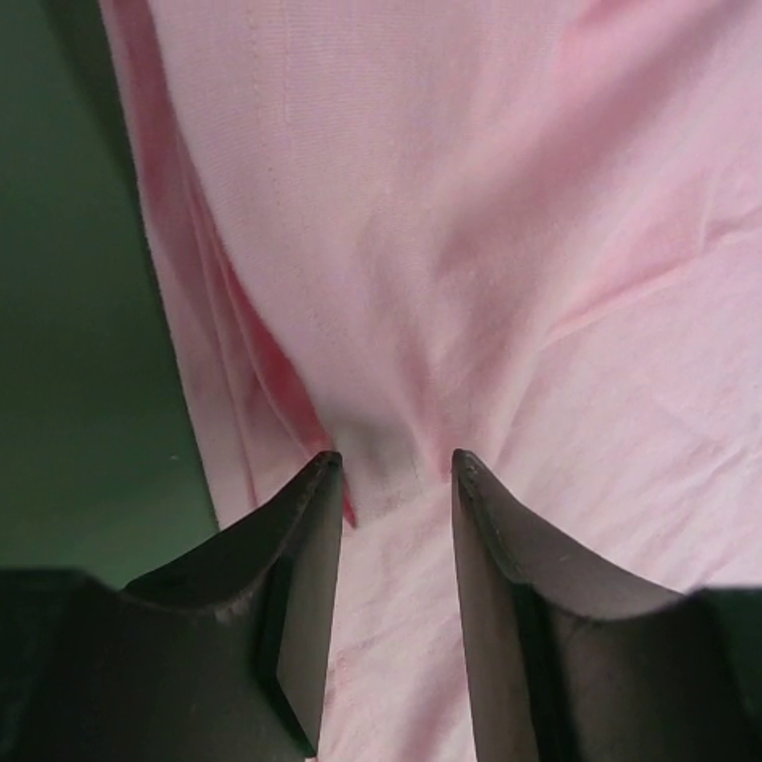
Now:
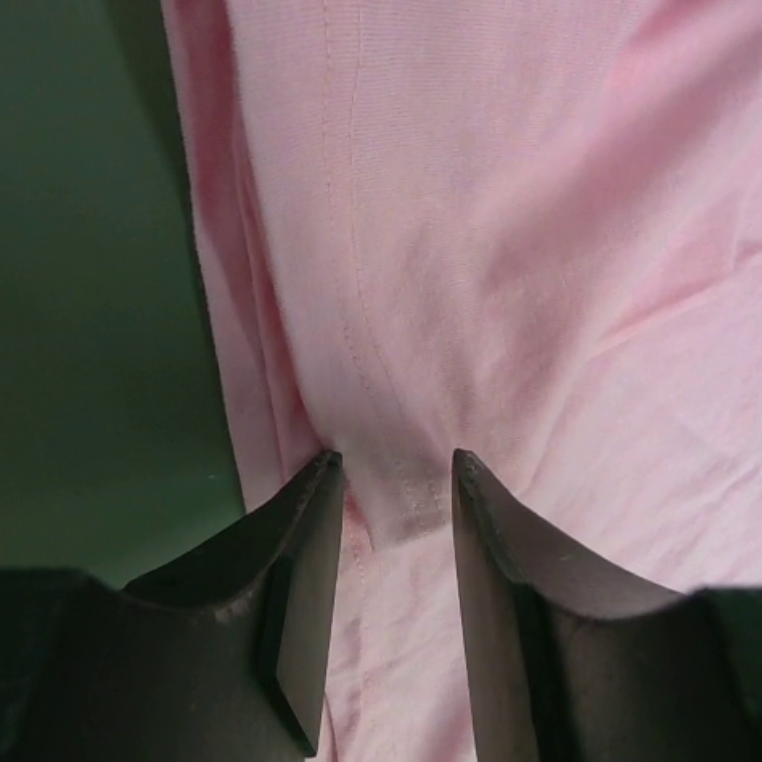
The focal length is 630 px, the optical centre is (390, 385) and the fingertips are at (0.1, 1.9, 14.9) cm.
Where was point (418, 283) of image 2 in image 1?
[371, 267]
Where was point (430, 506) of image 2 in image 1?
[393, 485]
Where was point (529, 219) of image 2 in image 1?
[480, 201]
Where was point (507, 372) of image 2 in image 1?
[462, 352]
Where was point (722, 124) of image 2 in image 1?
[673, 101]
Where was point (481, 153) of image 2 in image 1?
[426, 137]
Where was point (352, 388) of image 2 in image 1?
[312, 371]
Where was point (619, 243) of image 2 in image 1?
[570, 223]
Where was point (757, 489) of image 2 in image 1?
[747, 473]
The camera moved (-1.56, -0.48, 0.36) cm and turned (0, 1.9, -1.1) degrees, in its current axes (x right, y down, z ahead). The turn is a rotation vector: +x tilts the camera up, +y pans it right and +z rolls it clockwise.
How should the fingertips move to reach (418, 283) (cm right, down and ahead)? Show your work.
Same point in image 1: (371, 267)
Lens distortion: small
Corrected for the turn = (371, 267) rotated by (0, -1.9, 1.1) degrees = (352, 266)
Disparity in x = 352 - 418 = -66 px
Pixels from centre = 352 - 390 = -38 px
Depth = (focal length * move right - pixels from centre * move ahead) / disparity = (630 * (-1.56) - (-38) * 0.36) / (-66) = (-982.8 - (-13.68)) / (-66) = -969.12 / (-66) = 14.7 cm
Right of the camera = (x - centre x) * depth / focal length = (418 - 390) * 14.7 / 630 = 0.7 cm
Down from the camera = (y - centre y) * depth / focal length = (283 - 385) * 14.7 / 630 = -2.4 cm
From the fingertips = (right, down, depth) - fingertips = (0.7, -2.4, 14.7) - (0.1, 1.9, 14.9) = (0.6, -4.3, -0.2) cm
Between the fingers? no
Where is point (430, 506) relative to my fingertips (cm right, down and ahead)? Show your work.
Same point in image 1: (393, 485)
Lens distortion: small
Corrected for the turn = (393, 485) rotated by (0, -1.9, 1.1) degrees = (370, 485)
Disparity in x = 370 - 430 = -60 px
Pixels from centre = 370 - 390 = -20 px
Depth = (focal length * move right - pixels from centre * move ahead) / disparity = (630 * (-1.56) - (-20) * 0.36) / (-60) = (-982.8 - (-7.2)) / (-60) = -975.6 / (-60) = 16.3 cm
Right of the camera = (x - centre x) * depth / focal length = (430 - 390) * 16.3 / 630 = 1.0 cm
Down from the camera = (y - centre y) * depth / focal length = (506 - 385) * 16.3 / 630 = 3.1 cm
From the fingertips = (right, down, depth) - fingertips = (1.0, 3.1, 16.3) - (0.1, 1.9, 14.9) = (0.9, 1.2, 1.4) cm
Between the fingers? no
